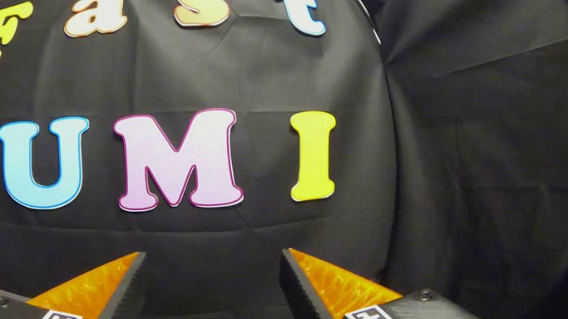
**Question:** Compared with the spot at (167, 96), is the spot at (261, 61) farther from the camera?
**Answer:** Yes

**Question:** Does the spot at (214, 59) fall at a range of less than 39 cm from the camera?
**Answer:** No

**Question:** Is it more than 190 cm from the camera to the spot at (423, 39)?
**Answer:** No

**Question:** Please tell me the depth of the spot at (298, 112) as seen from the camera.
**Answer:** 86.6 cm

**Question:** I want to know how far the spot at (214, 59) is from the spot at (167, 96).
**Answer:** 21.1 cm

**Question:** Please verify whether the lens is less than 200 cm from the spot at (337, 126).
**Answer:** Yes

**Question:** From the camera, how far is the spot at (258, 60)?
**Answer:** 84.4 cm

